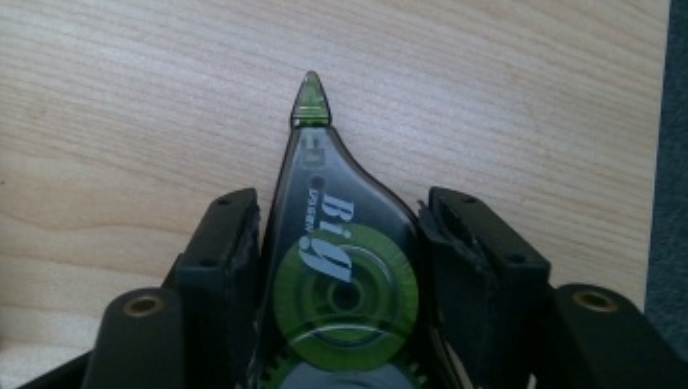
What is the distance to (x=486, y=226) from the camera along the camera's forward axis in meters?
0.081

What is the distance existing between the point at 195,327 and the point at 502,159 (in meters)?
0.091

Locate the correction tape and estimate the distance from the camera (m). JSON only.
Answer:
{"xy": [337, 287], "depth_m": 0.081}

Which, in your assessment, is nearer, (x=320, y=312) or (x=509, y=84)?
(x=320, y=312)

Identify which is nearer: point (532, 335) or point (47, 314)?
point (532, 335)

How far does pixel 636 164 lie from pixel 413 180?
0.061 metres

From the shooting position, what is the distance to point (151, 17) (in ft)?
0.395

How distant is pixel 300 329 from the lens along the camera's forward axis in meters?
0.079

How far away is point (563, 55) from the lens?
132mm

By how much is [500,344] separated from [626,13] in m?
0.115

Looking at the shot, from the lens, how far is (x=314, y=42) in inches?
4.90

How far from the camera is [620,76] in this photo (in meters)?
0.133

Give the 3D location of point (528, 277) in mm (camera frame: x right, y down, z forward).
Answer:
(27, 12, 69)

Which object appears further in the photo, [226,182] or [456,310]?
[226,182]

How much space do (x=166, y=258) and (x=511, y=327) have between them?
0.078 meters

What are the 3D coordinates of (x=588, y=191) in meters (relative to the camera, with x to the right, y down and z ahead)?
(0.064, -0.001, 0.125)

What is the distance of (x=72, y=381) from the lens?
59 mm

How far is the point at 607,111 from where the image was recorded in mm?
131
